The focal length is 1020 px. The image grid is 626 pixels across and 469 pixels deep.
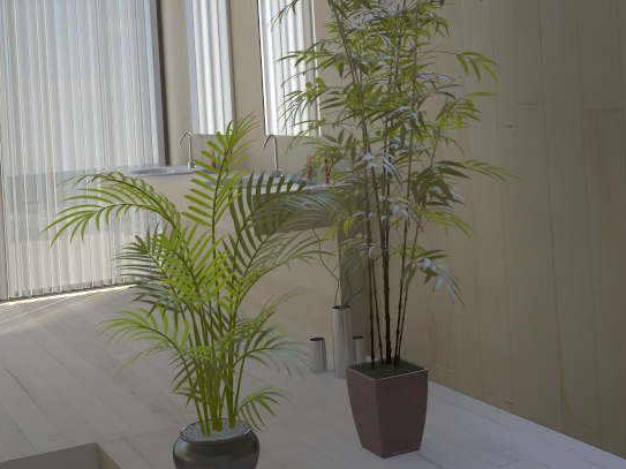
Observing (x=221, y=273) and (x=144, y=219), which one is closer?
(x=221, y=273)

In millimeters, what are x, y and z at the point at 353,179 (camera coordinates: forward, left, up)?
(3431, -135, 186)

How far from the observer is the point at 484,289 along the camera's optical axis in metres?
3.85

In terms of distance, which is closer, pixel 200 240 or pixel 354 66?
pixel 200 240

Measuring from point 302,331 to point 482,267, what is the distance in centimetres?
137

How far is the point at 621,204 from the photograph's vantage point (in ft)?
10.3

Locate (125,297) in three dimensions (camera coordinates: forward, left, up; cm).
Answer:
(638, 116, -38)

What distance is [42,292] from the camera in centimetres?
645

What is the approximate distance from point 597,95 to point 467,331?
1.18 meters

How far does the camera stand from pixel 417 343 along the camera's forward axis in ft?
14.2

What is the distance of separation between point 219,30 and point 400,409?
121 inches

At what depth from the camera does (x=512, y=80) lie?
11.6ft

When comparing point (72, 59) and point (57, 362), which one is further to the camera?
point (72, 59)

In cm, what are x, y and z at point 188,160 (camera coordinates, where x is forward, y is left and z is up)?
(654, 80, 47)

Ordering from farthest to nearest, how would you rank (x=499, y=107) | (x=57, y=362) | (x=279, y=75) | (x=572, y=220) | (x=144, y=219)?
(x=144, y=219) > (x=279, y=75) > (x=57, y=362) > (x=499, y=107) > (x=572, y=220)

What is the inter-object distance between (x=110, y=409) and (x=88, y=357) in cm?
88

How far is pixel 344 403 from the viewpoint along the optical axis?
402 centimetres

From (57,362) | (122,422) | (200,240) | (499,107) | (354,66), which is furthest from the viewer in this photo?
(57,362)

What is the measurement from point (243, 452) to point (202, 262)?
22.3 inches

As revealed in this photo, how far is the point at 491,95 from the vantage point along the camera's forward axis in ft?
11.4

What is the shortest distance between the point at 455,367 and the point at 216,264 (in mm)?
1408

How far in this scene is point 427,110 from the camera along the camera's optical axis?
159 inches

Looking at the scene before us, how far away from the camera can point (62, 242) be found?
6517 mm
